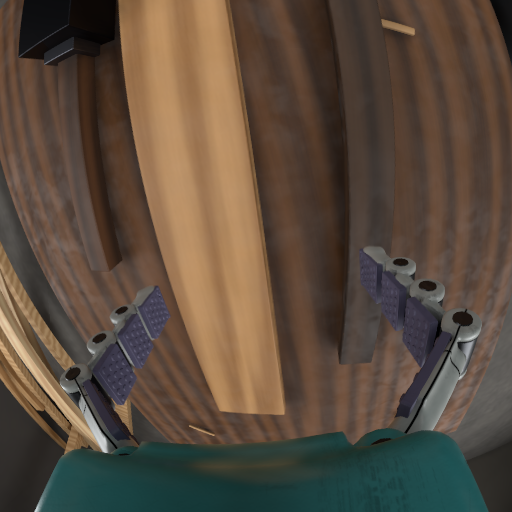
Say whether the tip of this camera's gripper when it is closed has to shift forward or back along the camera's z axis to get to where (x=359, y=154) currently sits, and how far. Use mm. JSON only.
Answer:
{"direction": "forward", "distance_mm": 83}

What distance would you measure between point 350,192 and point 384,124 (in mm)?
78

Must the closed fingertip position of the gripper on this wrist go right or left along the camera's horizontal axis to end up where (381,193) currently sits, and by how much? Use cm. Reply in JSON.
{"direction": "right", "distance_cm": 12.5}

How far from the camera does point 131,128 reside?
285 mm

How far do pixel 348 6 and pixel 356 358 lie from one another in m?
0.432

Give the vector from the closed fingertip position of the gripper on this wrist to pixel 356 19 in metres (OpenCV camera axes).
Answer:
(0.093, -0.240, 0.020)

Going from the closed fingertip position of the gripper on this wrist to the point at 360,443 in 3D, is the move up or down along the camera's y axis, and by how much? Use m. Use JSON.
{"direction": "down", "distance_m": 0.024}

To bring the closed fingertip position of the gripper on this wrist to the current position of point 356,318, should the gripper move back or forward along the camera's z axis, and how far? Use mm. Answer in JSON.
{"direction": "forward", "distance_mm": 168}

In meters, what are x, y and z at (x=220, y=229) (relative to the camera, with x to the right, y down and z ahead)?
(-0.040, -0.030, 0.298)

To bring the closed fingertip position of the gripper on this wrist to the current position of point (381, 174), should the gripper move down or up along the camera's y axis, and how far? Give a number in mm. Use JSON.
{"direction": "up", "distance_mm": 97}

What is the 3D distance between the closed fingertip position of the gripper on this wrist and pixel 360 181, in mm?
166

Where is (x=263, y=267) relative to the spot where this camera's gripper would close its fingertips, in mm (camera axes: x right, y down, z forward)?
(7, -3, 163)

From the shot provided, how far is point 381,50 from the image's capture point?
0.589 ft

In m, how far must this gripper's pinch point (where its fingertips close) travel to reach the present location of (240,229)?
0.154

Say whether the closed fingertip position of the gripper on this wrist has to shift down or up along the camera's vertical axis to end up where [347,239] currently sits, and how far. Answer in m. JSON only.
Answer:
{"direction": "up", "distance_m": 0.035}

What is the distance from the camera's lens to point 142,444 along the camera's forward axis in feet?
0.146

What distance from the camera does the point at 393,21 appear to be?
0.614 feet

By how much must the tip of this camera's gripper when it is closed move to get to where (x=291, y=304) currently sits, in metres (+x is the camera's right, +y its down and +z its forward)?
(0.047, 0.050, 0.213)

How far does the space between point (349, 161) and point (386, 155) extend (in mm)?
39

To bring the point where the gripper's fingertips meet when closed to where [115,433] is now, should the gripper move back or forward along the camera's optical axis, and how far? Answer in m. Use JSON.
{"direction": "back", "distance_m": 0.091}
